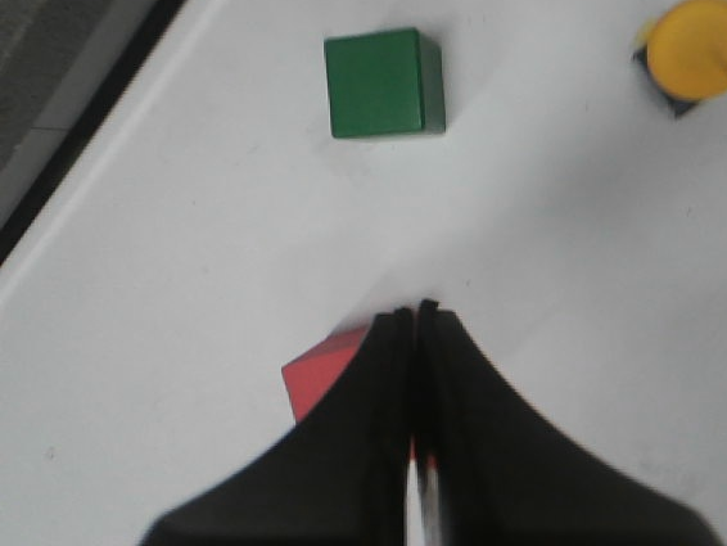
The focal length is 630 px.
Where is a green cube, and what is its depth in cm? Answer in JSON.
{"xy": [383, 84], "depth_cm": 26.7}
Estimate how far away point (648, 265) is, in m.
0.294
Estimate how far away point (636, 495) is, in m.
0.061
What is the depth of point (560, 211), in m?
0.304
